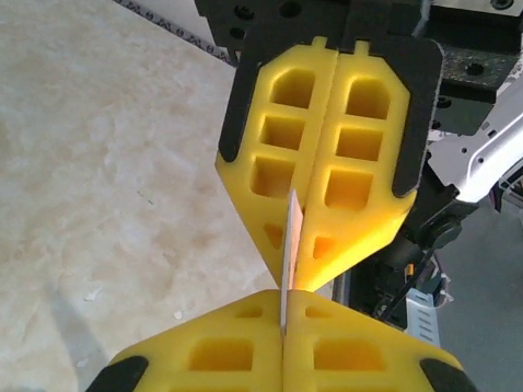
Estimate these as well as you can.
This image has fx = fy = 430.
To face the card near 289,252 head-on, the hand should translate 0.001 meters to the right and 0.013 meters up.
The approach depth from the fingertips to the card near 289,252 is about 0.005 meters.
